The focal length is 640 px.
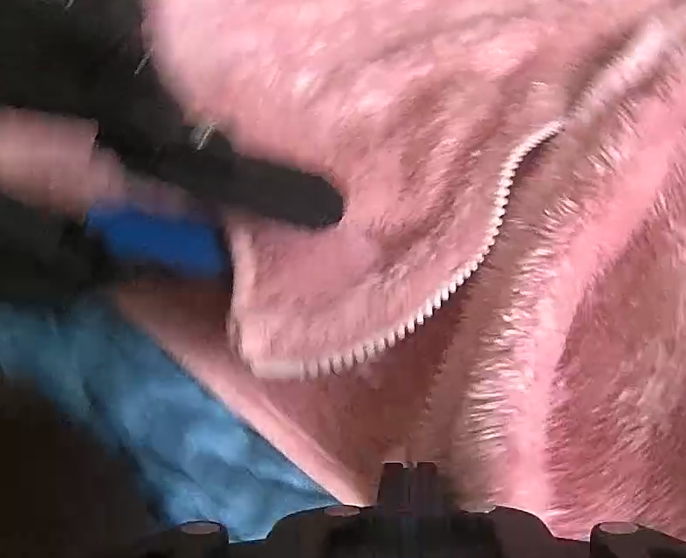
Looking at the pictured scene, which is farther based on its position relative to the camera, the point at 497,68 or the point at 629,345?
the point at 497,68

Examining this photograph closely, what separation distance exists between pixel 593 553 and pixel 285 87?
22.1 cm

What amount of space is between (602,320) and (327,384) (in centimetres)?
8.3

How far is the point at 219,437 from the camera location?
196 millimetres

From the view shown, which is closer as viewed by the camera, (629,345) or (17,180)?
(629,345)

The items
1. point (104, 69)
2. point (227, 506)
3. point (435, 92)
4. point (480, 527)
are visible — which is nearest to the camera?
point (480, 527)

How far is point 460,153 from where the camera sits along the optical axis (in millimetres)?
221

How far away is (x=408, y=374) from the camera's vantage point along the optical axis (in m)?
0.184

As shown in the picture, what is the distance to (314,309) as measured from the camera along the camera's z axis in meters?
0.194

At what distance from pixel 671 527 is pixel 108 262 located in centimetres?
19.2

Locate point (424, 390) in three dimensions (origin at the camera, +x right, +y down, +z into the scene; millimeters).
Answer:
(23, 32, 181)

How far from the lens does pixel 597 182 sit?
206mm

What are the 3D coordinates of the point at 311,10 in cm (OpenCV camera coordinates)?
(-1.8, -13.0, 29.3)

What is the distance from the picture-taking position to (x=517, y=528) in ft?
0.288

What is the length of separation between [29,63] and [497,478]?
15.7 centimetres

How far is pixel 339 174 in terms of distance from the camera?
0.741ft

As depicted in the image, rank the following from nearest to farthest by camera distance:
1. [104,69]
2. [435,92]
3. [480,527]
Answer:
[480,527]
[104,69]
[435,92]

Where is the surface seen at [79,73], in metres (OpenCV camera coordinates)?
(-0.066, -0.051, 0.144)

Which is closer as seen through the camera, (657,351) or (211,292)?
(657,351)

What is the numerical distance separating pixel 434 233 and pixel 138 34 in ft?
0.355

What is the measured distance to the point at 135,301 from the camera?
0.220 metres

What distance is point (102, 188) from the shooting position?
9.20 inches

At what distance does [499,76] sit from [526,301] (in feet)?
0.378
